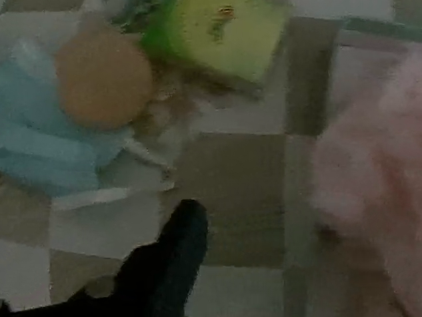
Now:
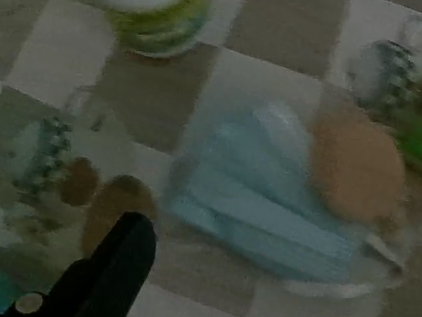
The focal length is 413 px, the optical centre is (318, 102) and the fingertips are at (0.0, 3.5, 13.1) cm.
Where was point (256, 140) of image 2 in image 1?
[14, 78]
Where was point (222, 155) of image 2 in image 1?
out of view
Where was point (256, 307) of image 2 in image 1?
[52, 235]
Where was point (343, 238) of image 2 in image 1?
[84, 144]
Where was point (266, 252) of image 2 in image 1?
[35, 175]
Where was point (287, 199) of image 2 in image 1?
[41, 121]
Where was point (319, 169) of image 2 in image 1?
[62, 87]
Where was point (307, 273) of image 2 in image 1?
[63, 186]
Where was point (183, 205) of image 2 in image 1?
out of view
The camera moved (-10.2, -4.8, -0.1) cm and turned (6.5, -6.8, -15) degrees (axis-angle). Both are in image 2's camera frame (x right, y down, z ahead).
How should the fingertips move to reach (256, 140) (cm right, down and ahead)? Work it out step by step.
In image 1: (14, 78)
Lens distortion: too large to triangulate
Estimated depth ≈ 19.4 cm
Right of the camera = (x - centre x) * depth / focal length = (256 - 318) * 19.4 / 413 = -2.9 cm
Down from the camera = (y - centre y) * depth / focal length = (140 - 102) * 19.4 / 413 = 1.8 cm
From the fingertips = (right, down, depth) - fingertips = (-2.9, 1.8, 19.4) - (0.0, 3.5, 13.1) = (-2.9, -1.7, 6.3) cm
Is that point where the fingertips would close? no
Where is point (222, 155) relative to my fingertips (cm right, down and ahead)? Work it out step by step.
In image 1: out of view, so can't triangulate
Estimated depth ≈ 19.0 cm
Right of the camera = (x - centre x) * depth / focal length = (222 - 318) * 19.0 / 413 = -4.4 cm
Down from the camera = (y - centre y) * depth / focal length = (155 - 102) * 19.0 / 413 = 2.4 cm
From the fingertips = (right, down, depth) - fingertips = (-4.4, 2.4, 19.0) - (0.0, 3.5, 13.1) = (-4.4, -1.1, 5.9) cm
Is that point where the fingertips would close? no
